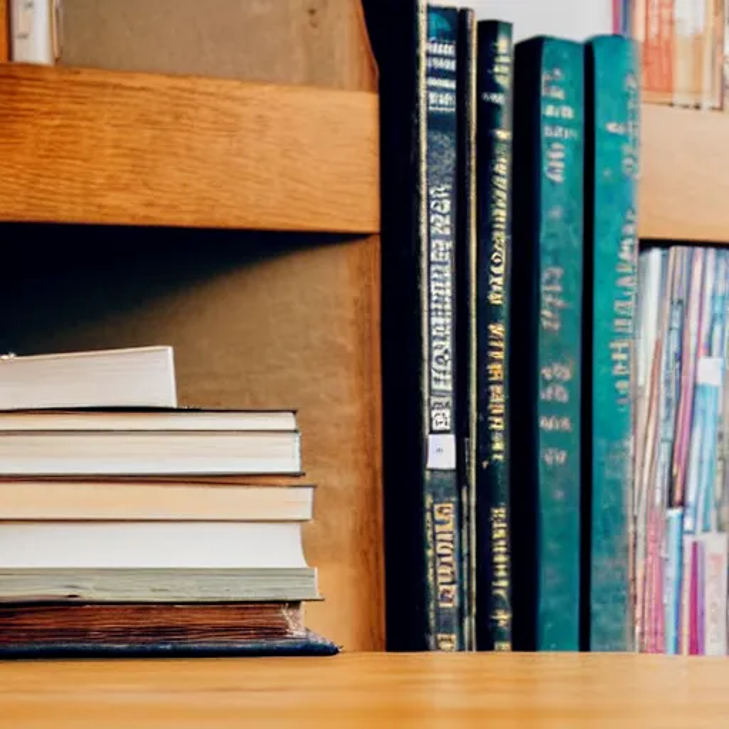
The longest measurement of the book cover at 608,331 is around 10.9in.
The green book spine at 491,332 has a width of 0.5in.
Measured along its longest side, the black book spine at 467,311 is about 11.1in.
In this image, the depth of the book spine at 439,336 is roughly 35.9in.
The real width of the book cover at 608,331 is roughly 0.8in.
Width-wise, the black book spine at 467,311 comes in at 0.3in.
The real-world length of the green book spine at 491,332 comes to approximately 11.0in.
